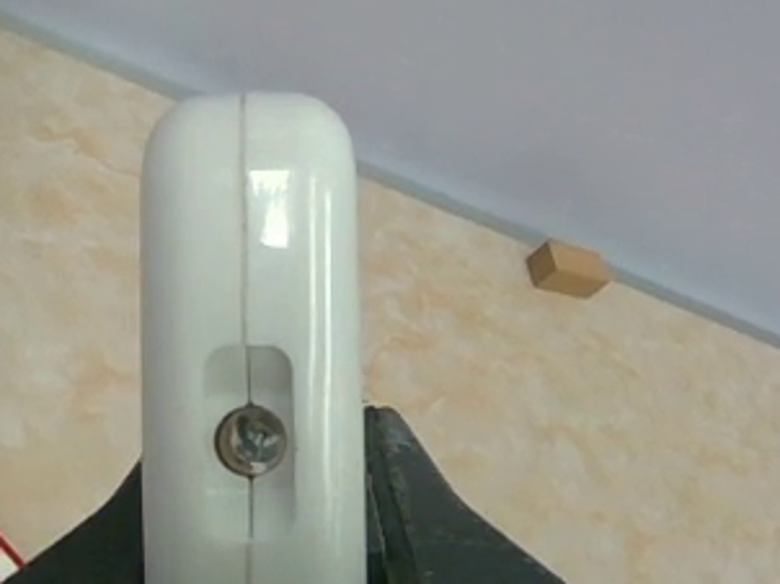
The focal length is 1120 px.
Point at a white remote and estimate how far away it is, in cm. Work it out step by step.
Location: (254, 342)
Opposite edges: (142, 441), (362, 437)
Size in the image = √((362 - 142)² + (441 - 437)²) = 220 px
True size ≈ 1.7 cm
Depth = focal length × true size / size in the image = 1120 × 1.7 / 220 = 8.7 cm
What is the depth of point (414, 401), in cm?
65.2
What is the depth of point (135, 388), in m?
0.557
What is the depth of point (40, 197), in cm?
59.3
